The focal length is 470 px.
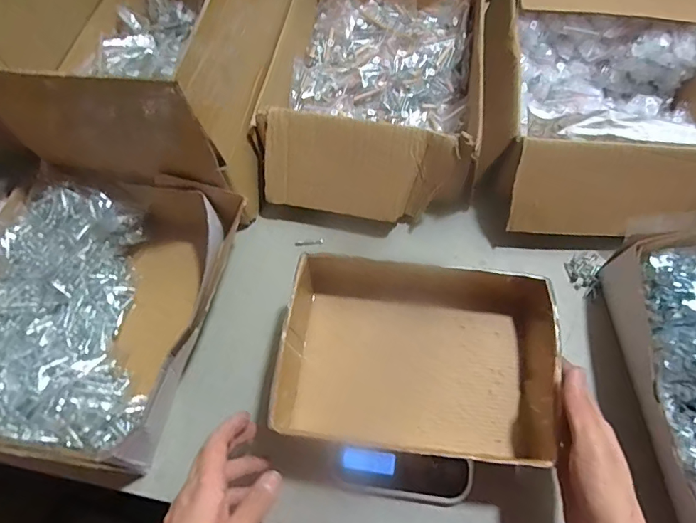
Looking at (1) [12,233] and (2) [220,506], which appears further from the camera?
(1) [12,233]

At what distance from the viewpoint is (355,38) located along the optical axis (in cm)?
66.2

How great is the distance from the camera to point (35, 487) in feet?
2.48

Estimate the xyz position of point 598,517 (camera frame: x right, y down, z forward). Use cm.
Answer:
(18.3, 18.6, 33.9)

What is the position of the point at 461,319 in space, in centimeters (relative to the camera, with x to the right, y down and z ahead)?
(12.5, 6.3, 50.8)

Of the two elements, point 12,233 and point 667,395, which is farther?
point 12,233

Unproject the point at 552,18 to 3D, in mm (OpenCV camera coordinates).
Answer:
(257, -305, 564)

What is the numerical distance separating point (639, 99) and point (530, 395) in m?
0.42

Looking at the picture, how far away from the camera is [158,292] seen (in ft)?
1.89

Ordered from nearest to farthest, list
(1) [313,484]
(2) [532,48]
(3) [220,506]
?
(3) [220,506] → (1) [313,484] → (2) [532,48]

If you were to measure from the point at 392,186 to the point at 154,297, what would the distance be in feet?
1.03

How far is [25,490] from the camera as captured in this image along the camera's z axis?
2.438 feet

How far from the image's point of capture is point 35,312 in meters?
0.52

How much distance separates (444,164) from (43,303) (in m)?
0.47

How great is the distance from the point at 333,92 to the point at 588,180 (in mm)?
356

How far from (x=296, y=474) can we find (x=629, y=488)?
11.74 inches

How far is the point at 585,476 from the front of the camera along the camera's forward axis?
0.35 m

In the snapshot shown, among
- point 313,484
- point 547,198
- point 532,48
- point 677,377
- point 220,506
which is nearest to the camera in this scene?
point 220,506

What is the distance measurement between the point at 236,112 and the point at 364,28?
0.28 m

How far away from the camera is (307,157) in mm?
553

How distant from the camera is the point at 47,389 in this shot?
1.547 feet

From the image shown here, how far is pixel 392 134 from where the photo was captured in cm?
51.8
